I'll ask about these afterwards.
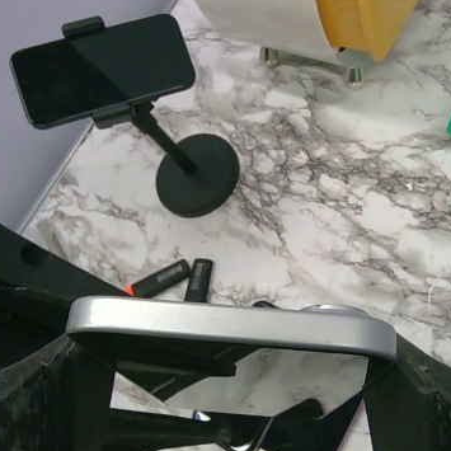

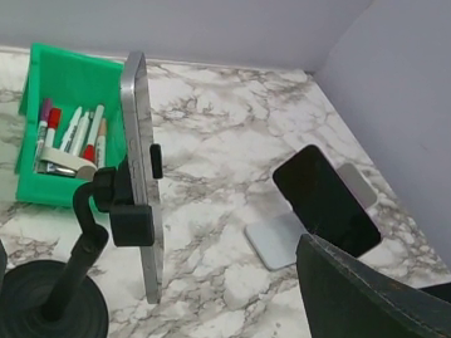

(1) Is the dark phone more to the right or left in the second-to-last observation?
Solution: left
